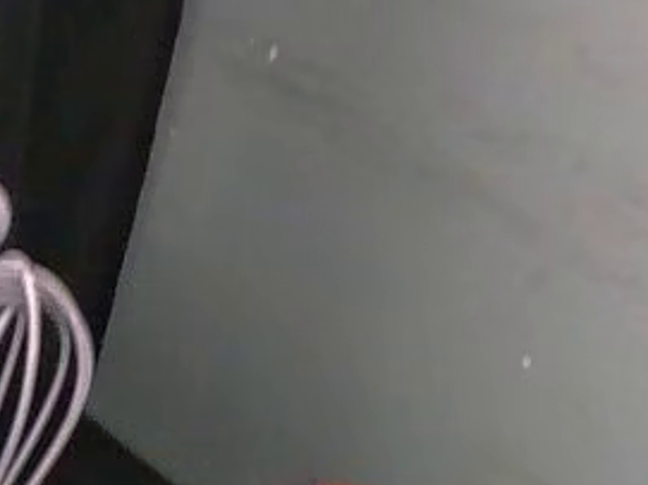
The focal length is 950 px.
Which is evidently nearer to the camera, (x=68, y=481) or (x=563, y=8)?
(x=68, y=481)

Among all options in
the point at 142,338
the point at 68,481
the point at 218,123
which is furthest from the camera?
the point at 142,338

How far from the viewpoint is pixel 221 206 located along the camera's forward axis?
89.4cm

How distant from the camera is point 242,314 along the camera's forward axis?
898 mm

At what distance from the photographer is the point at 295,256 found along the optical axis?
0.853 m

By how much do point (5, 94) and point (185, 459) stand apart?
1.277 feet

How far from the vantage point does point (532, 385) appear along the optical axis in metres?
0.740

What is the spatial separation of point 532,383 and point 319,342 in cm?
20.2

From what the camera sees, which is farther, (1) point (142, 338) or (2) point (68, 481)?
(1) point (142, 338)

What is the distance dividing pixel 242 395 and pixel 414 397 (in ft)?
0.613

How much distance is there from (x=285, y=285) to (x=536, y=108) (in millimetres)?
289

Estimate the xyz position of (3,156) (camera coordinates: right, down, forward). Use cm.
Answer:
(-29.1, -8.1, 90.0)

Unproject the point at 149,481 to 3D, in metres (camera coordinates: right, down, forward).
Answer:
(-0.097, 0.134, 0.564)

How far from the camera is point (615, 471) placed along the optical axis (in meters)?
0.710

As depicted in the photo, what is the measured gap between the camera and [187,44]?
0.891 meters

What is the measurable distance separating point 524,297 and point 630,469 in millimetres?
150

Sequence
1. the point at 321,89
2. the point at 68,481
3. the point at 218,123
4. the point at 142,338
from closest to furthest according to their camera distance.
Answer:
the point at 68,481, the point at 321,89, the point at 218,123, the point at 142,338

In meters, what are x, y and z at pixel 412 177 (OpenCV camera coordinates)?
(0.074, -0.053, 0.773)

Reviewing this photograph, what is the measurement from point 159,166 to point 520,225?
0.378 meters

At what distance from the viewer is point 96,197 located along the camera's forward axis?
91.0 centimetres

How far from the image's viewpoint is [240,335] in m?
0.904

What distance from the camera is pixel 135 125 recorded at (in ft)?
2.904

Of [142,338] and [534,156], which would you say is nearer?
[534,156]
